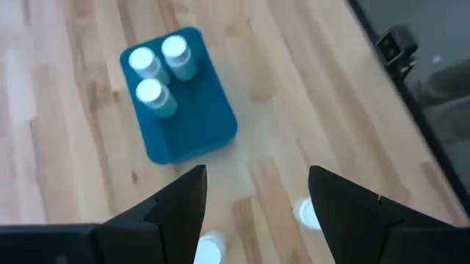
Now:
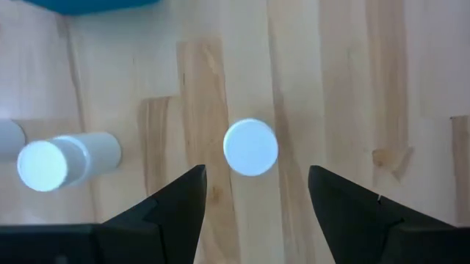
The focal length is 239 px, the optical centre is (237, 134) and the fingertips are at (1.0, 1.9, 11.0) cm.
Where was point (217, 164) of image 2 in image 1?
[289, 230]
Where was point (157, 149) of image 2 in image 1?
[250, 232]
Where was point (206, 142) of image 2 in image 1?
[280, 218]
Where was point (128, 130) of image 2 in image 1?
[228, 224]
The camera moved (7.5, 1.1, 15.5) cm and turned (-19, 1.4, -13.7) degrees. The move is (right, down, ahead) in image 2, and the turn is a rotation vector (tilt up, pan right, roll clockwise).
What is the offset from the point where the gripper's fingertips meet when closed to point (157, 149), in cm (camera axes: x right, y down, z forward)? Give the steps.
Match in image 1: (250, 232)
Lens distortion: small
Corrected for the turn = (250, 232) rotated by (19, -1.4, 13.7) degrees = (231, 148)
Shift in x = 231 - 157 = 74 px
Pixels from centre = 231 - 237 = -6 px
Depth = (focal length * move right - pixels from centre * move ahead) / shift = (239 * 7.5 - (-6) * 15.5) / 74 = (1792.5 - (-93)) / 74 = 1885.5 / 74 = 25.5 cm
Right of the camera = (x - centre x) * depth / focal length = (157 - 237) * 25.5 / 239 = -8.5 cm
Down from the camera = (y - centre y) * depth / focal length = (149 - 134) * 25.5 / 239 = 1.6 cm
Offset = (right, down, depth) - fingertips = (-8.5, 1.6, 25.5) - (1.0, 1.9, 11.0) = (-9.5, -0.3, 14.5) cm
Between the fingers? no
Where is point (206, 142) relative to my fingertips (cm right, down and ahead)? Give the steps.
Match in image 1: (280, 218)
Lens distortion: small
Corrected for the turn = (280, 218) rotated by (19, -1.4, 13.7) degrees = (261, 143)
Shift in x = 261 - 206 = 55 px
Pixels from centre = 261 - 237 = 24 px
Depth = (focal length * move right - pixels from centre * move ahead) / shift = (239 * 7.5 - 24 * 15.5) / 55 = (1792.5 - 372) / 55 = 1420.5 / 55 = 25.8 cm
Right of the camera = (x - centre x) * depth / focal length = (206 - 237) * 25.8 / 239 = -3.3 cm
Down from the camera = (y - centre y) * depth / focal length = (142 - 134) * 25.8 / 239 = 0.9 cm
Offset = (right, down, depth) - fingertips = (-3.3, 0.9, 25.8) - (1.0, 1.9, 11.0) = (-4.3, -1.0, 14.8) cm
Between the fingers? no
